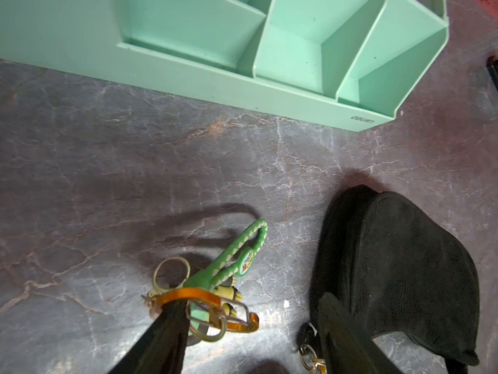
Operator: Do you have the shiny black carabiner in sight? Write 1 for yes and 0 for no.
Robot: 0
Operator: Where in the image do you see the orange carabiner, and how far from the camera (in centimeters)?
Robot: (x=183, y=296), 8.9 cm
